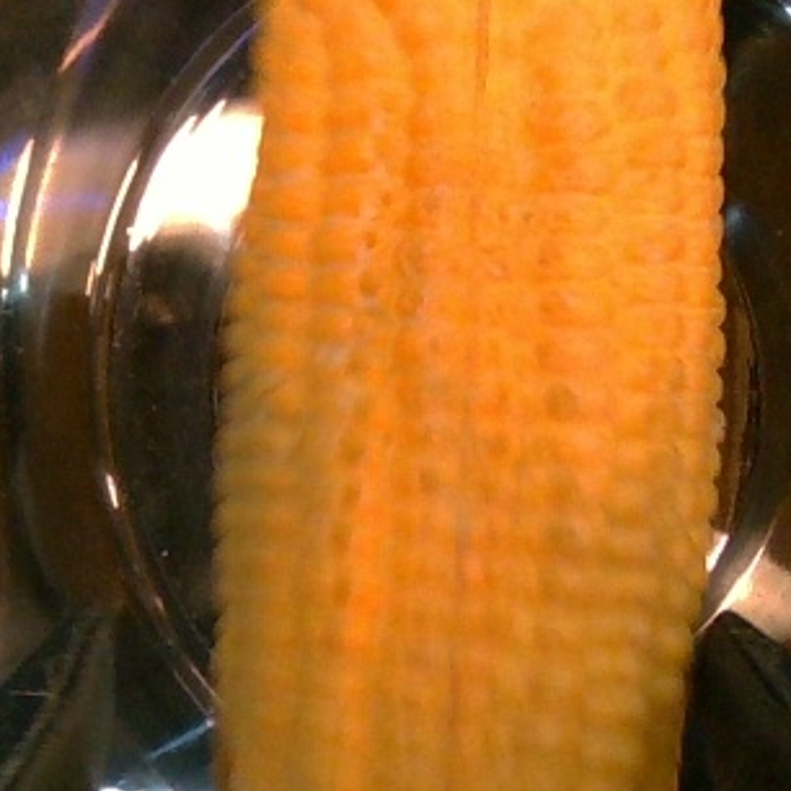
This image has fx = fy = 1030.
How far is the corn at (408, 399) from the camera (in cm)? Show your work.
True size ≈ 4.1 cm
Endpoints: (227, 394), (717, 408)
Size in the image = √((717 − 227)² + (408 − 394)²) = 490 px
Depth = focal length × true size / size in the image = 1030 × 4.1 / 490 = 8.6 cm
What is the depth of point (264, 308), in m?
0.09
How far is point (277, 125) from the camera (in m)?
0.09
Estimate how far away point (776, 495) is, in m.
0.19
